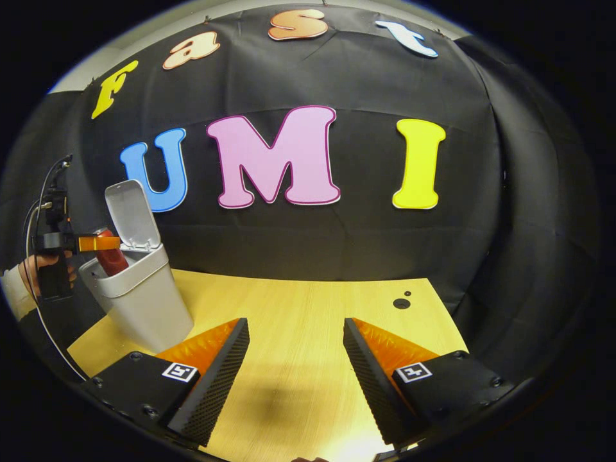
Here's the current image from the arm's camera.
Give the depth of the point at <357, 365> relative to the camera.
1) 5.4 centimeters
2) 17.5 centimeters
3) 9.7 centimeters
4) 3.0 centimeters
3)
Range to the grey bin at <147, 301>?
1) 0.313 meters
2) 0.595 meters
1)
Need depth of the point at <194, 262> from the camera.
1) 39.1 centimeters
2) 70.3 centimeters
2)
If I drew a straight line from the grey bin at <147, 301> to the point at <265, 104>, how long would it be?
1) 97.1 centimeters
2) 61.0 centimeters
2)
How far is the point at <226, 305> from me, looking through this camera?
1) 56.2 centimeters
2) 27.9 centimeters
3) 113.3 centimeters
1)
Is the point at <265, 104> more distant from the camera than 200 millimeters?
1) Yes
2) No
1)
